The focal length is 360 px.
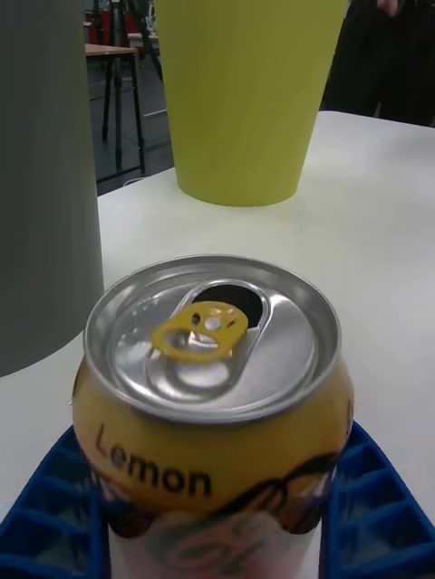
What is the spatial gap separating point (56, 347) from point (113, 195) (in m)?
0.256

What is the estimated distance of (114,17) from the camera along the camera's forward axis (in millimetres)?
2389

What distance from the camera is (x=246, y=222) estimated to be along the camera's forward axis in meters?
0.392

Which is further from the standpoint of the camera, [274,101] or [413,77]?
[413,77]

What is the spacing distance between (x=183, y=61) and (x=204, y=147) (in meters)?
0.082

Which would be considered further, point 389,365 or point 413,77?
point 413,77

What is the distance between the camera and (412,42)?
127.4cm

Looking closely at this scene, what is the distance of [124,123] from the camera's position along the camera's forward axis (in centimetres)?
292.2

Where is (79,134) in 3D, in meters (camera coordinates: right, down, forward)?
(-0.074, -0.085, 0.190)

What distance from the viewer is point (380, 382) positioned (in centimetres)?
22.5

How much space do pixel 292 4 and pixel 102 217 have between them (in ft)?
0.863

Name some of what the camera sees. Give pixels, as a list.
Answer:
- can [213,398]

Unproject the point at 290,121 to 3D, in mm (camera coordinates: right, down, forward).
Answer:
(77, -177, 368)

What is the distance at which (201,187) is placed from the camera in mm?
420

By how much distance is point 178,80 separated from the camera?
1.144ft

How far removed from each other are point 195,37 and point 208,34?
1.3 cm

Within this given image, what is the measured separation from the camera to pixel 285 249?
34.9cm

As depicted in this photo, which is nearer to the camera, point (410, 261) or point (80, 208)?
point (80, 208)
